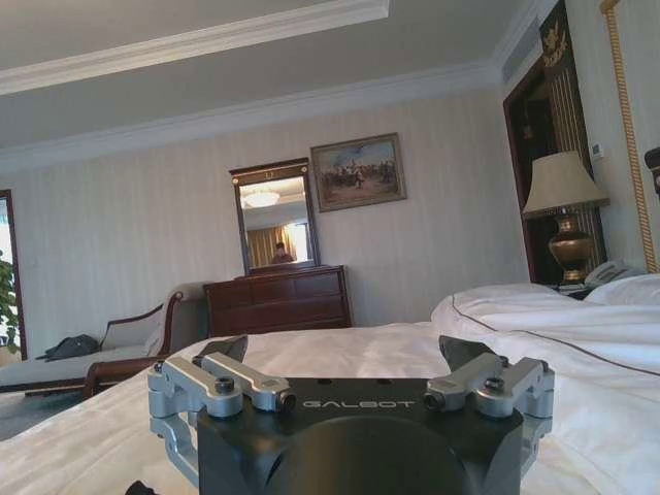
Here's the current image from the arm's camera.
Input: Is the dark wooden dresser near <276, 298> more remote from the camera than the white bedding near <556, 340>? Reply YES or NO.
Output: YES
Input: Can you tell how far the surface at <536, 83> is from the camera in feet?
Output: About 9.2 ft from the camera.
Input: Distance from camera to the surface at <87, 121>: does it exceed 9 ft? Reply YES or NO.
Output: YES
